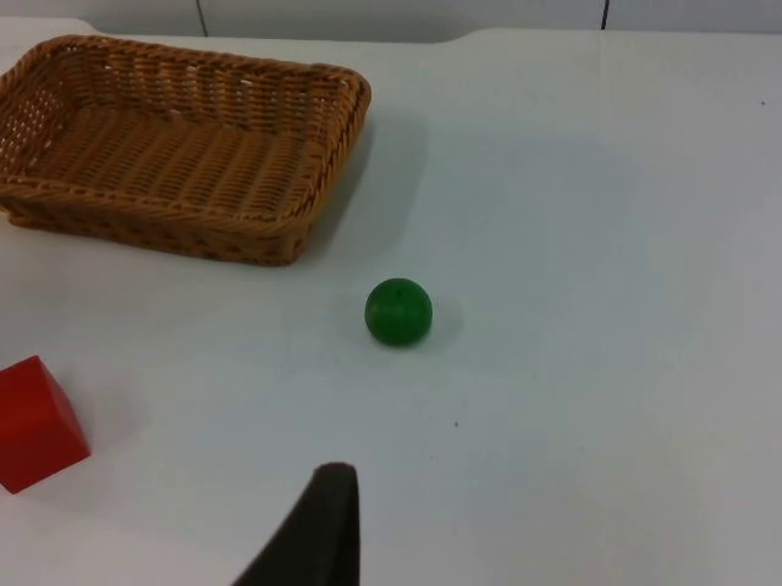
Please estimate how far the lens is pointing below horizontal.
~48°.
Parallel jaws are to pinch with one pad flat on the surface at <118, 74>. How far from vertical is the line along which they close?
~71°.
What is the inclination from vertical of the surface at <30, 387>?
~86°.
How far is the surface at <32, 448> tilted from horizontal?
~86°.
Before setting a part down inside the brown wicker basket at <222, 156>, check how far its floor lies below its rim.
~2 inches.
